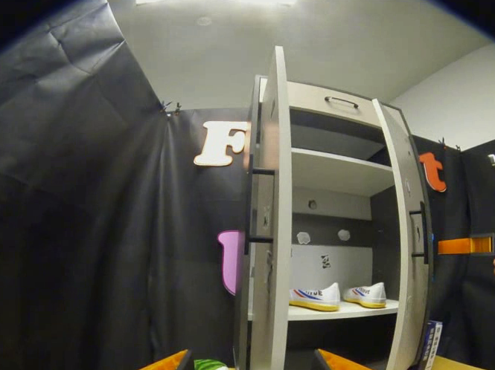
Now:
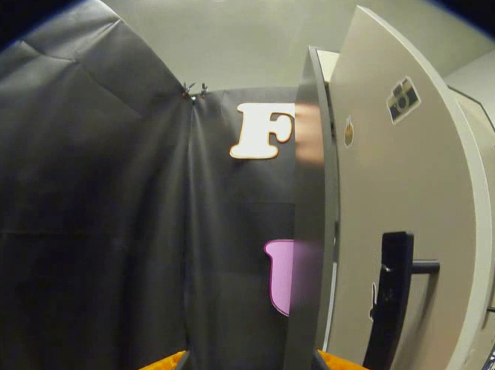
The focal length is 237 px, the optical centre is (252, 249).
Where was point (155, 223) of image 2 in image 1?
[129, 213]
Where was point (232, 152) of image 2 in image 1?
[196, 161]
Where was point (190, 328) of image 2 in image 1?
[153, 307]
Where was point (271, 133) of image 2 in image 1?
[228, 145]
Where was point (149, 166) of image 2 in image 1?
[129, 167]
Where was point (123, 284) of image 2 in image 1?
[99, 256]
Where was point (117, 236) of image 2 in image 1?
[100, 216]
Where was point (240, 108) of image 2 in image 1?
[205, 124]
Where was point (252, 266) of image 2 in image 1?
[209, 256]
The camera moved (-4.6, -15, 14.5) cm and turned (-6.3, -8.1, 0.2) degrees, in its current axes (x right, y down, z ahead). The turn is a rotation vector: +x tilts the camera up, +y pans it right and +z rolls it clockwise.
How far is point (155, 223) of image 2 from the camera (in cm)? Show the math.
Same point in image 1: (129, 213)
Lens distortion: too large to triangulate
Estimated depth ≈ 69.3 cm
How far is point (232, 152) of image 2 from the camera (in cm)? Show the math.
Same point in image 1: (196, 161)
Lens distortion: too large to triangulate
Estimated depth ≈ 81.5 cm
